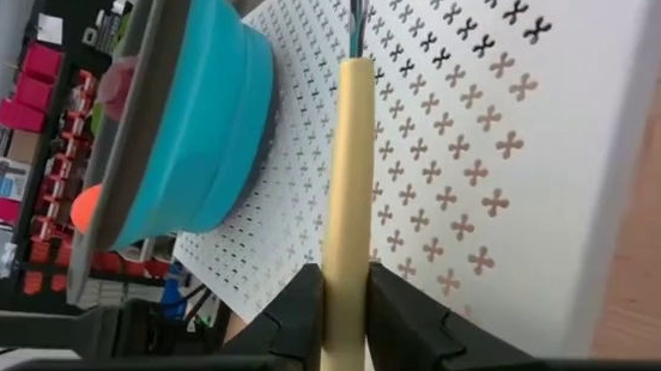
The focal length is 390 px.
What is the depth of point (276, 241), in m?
0.195
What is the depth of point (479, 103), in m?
0.111
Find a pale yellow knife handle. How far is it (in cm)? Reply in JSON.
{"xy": [346, 236], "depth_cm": 9.7}
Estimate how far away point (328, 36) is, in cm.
19.7
